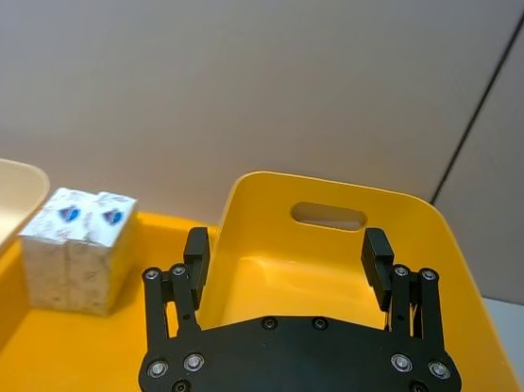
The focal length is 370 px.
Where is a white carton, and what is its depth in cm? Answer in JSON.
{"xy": [58, 222], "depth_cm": 30.4}
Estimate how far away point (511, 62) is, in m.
0.285
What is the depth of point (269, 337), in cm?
11.7
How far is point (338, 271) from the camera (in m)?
0.425
